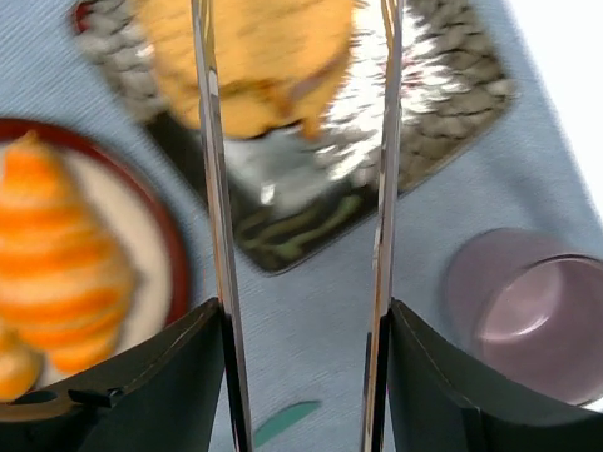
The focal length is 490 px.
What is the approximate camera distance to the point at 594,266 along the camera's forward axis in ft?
0.786

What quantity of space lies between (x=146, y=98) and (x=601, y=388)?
0.998 ft

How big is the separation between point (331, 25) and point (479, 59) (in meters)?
0.094

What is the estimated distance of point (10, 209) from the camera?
0.933ft

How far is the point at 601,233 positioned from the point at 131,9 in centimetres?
32.0

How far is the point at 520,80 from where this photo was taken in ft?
0.954

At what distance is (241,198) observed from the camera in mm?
309

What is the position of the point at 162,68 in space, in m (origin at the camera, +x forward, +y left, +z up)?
(0.277, 0.076, 0.086)

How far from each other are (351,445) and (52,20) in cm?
34.3

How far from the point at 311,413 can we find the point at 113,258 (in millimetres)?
175

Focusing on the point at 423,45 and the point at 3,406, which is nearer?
the point at 3,406

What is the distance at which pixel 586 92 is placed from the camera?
0.299 meters

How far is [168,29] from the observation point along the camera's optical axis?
0.251m

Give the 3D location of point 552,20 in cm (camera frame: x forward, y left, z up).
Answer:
(29.2, -15.0, 12.3)

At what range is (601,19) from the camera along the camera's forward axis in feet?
0.955

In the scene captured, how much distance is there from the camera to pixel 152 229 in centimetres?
32.3

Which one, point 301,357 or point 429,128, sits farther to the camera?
point 301,357

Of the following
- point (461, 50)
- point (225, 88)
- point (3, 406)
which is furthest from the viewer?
point (461, 50)

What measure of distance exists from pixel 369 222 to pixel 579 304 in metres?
0.142

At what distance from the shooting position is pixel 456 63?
0.287 metres

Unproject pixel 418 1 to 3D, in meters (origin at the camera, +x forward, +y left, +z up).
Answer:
(0.280, -0.066, 0.126)

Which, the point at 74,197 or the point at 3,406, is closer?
the point at 3,406

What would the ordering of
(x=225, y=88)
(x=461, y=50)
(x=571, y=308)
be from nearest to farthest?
(x=225, y=88) < (x=461, y=50) < (x=571, y=308)
